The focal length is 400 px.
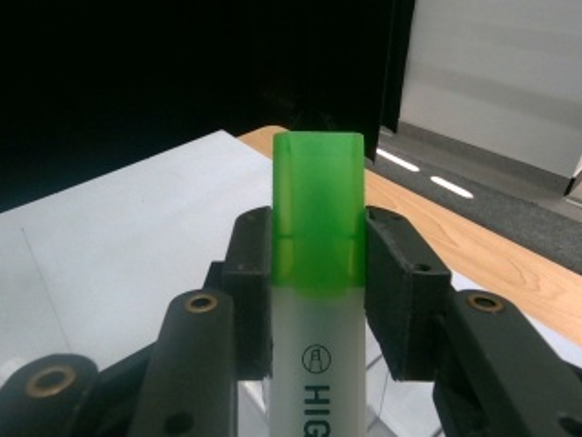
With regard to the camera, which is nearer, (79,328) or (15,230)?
(79,328)

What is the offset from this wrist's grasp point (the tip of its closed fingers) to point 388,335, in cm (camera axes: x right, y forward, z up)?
(1.3, -3.2, -1.7)

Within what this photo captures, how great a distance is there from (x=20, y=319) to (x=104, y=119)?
777mm

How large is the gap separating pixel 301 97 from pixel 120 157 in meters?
0.719

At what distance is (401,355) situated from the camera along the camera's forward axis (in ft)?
0.247

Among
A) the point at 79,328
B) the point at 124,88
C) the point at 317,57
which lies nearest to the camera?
the point at 79,328

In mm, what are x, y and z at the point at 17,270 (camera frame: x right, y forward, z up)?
(-272, 385, -51)

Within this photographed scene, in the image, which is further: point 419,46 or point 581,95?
point 419,46

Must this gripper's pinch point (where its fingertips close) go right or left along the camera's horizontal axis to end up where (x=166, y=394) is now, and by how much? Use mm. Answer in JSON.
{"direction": "left", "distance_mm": 22}

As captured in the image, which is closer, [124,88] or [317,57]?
[124,88]

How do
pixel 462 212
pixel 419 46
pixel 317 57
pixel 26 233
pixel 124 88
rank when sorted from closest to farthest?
pixel 26 233
pixel 124 88
pixel 317 57
pixel 462 212
pixel 419 46

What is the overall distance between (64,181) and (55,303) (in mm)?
744

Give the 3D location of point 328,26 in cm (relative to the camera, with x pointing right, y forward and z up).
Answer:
(12.2, 129.6, 63.1)

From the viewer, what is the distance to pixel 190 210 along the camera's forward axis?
45.0 cm

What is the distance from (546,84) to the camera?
1.370 m

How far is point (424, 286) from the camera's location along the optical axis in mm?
71

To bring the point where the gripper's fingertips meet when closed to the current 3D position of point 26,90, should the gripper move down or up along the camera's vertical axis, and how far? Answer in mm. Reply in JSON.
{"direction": "up", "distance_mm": 288}

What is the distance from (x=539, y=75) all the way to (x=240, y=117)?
1038mm

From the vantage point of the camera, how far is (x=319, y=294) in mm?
91

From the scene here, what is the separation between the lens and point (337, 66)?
1356mm

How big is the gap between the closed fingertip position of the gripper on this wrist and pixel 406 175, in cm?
164.2

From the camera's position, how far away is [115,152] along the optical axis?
1048 millimetres

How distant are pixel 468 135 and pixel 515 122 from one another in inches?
7.77

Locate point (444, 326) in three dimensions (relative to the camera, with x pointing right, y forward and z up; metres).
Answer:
(0.027, 0.070, -0.019)

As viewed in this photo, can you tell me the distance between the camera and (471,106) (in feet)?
5.244

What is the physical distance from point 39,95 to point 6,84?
0.210 feet

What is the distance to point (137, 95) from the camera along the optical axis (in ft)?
3.393
